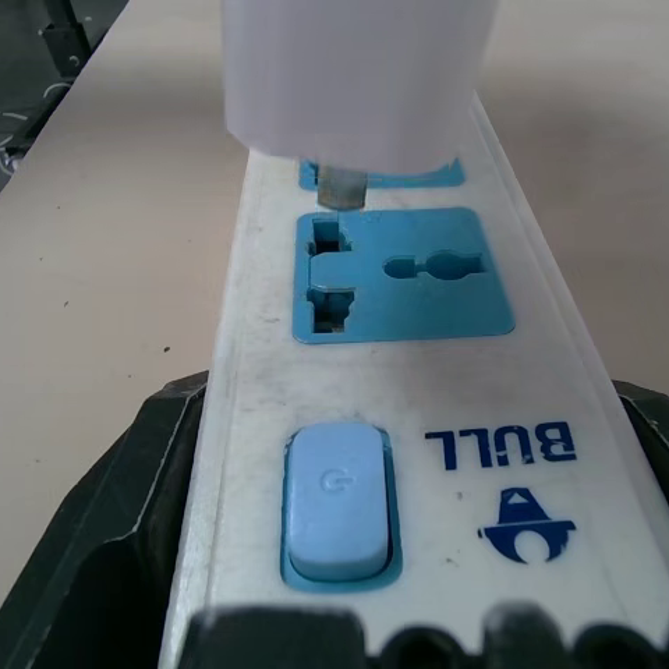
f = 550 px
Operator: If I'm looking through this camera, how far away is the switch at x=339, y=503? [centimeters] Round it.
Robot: Approximately 6 cm.
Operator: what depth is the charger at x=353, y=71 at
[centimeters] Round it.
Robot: Roughly 6 cm.
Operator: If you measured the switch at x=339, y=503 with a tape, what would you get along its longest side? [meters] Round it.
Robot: My estimate is 0.02 m.
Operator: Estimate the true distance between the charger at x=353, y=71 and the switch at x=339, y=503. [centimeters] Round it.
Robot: Approximately 5 cm.
